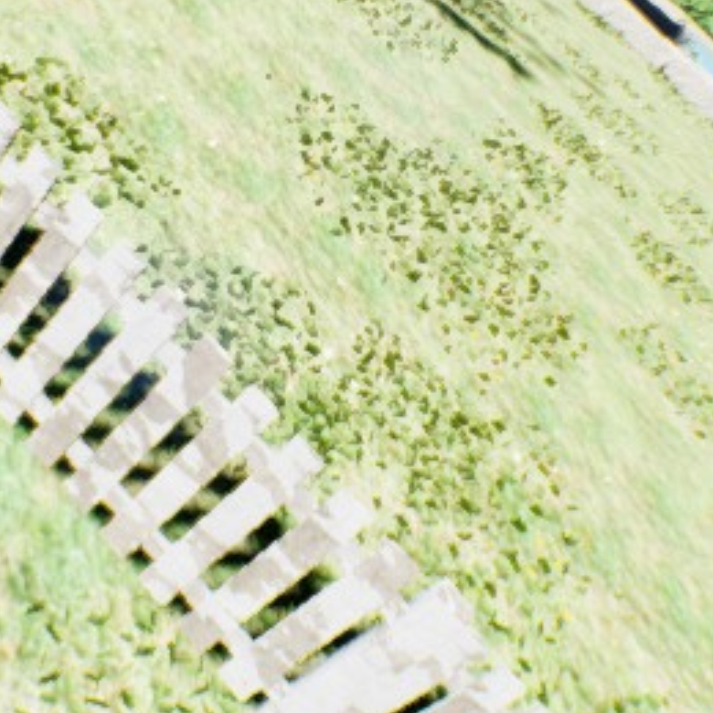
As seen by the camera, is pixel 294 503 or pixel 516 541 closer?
pixel 294 503

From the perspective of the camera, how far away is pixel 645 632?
715 cm

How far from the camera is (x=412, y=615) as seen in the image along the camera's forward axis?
379 cm

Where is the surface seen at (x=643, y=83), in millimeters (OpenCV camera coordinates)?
(8191, -7882, 24542)

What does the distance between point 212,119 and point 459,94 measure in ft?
20.1

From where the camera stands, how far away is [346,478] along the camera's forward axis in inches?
231

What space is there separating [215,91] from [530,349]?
12.8 ft

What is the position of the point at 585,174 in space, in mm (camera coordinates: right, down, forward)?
(3726, -3044, 14250)

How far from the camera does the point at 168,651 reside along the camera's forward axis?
4322 millimetres

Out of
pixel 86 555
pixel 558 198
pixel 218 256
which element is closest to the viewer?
pixel 86 555

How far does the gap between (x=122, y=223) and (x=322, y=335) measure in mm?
1707

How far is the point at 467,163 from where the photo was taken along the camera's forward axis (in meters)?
10.9

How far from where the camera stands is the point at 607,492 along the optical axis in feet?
26.5

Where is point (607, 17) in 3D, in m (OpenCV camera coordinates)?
(8.39, -11.36, 28.16)

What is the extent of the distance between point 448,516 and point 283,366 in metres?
1.50

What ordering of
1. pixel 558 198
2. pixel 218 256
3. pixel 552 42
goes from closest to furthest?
pixel 218 256, pixel 558 198, pixel 552 42

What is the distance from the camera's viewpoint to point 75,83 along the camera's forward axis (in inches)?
248

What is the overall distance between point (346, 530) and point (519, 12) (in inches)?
721

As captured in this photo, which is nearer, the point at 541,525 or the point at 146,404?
the point at 146,404

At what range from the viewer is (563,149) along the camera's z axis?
14.3m

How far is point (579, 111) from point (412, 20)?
16.5ft

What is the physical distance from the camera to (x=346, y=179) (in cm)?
841

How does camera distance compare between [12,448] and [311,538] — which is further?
[12,448]
